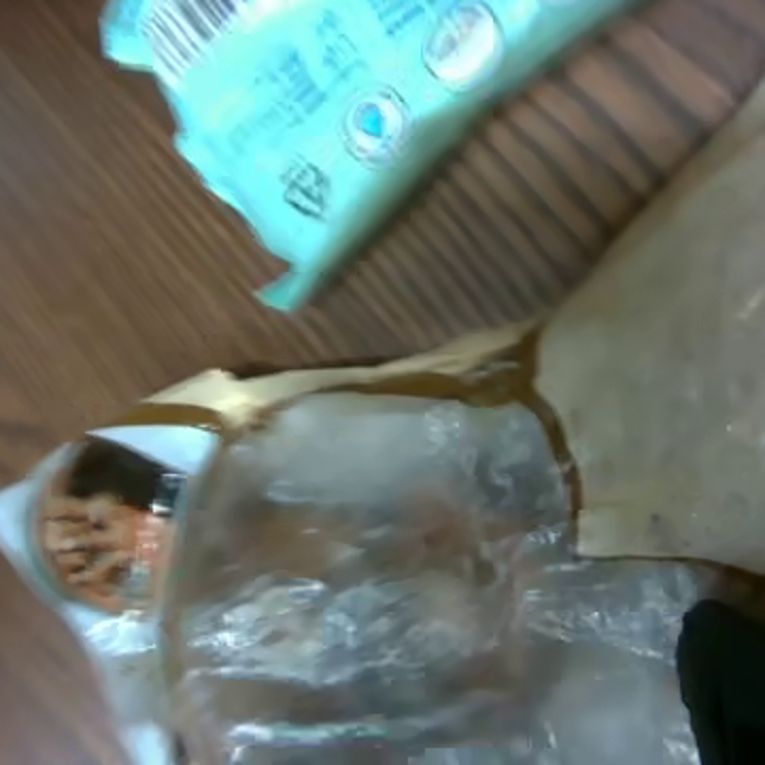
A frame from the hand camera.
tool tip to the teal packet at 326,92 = 0.092 meters.
